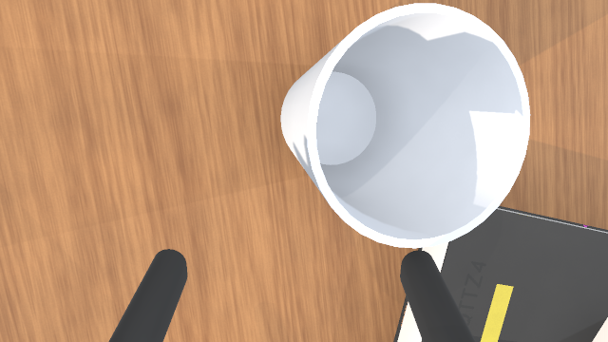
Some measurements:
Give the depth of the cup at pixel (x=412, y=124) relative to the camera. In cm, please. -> 22.4 cm.
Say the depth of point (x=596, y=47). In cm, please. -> 28.9 cm.
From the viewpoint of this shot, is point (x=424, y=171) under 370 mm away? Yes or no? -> Yes.
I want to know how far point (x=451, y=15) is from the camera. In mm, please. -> 149 mm.
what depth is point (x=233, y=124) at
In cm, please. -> 24.4 cm.
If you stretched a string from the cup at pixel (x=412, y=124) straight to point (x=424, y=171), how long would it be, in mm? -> 30 mm.
